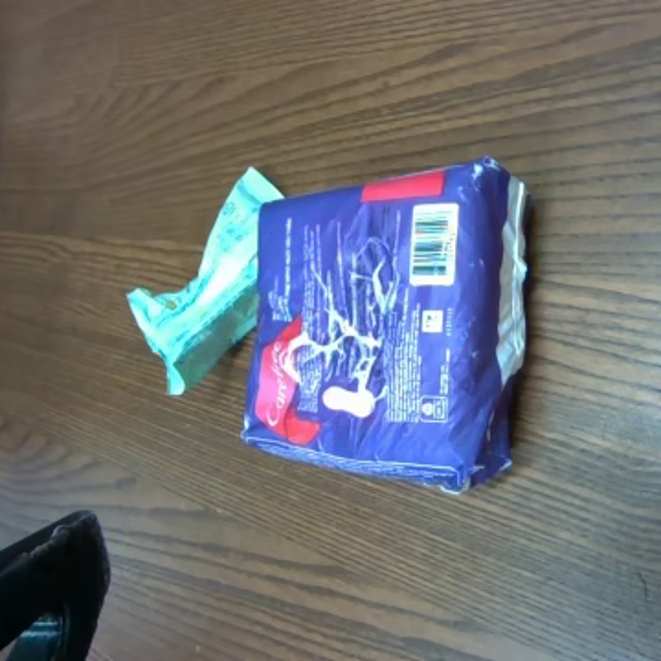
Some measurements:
**How wide should I open the fingers to get around the purple pack at [388, 351]?**
~12.3 centimetres

**Tell me: the purple pack at [388, 351] or the green packet at [197, 320], which is nearer the camera?**
the purple pack

